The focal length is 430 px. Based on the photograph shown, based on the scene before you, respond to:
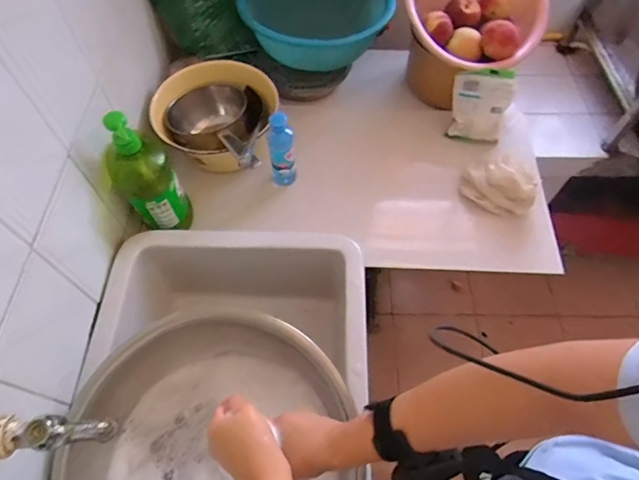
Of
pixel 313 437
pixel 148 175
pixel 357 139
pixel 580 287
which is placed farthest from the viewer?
pixel 580 287

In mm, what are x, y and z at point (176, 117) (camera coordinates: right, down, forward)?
(-279, -239, 830)

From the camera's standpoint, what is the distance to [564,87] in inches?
42.04

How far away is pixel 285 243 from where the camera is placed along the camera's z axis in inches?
28.67

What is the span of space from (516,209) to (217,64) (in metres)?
0.630

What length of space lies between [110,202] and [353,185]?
2.522ft

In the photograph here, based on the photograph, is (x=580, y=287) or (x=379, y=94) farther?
(x=580, y=287)

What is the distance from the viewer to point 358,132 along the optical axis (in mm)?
1150

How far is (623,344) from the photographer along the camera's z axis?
0.306 metres

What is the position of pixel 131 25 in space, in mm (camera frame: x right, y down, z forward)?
(-345, -392, 780)

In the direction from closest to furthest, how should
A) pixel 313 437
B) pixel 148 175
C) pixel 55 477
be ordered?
1. pixel 313 437
2. pixel 55 477
3. pixel 148 175

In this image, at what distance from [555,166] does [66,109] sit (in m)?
0.999

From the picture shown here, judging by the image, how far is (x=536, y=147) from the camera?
113.6cm

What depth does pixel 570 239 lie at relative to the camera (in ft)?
4.802

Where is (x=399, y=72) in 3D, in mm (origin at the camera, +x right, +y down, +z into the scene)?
(182, -381, 967)

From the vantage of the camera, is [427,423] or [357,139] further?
[357,139]

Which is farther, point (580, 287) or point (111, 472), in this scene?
point (580, 287)

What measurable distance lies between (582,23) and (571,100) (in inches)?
8.97

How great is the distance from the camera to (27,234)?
0.504 m

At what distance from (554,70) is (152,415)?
1.266m

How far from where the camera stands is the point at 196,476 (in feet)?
1.977

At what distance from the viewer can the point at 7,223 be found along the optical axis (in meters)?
0.475

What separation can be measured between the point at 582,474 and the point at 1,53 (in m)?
0.749
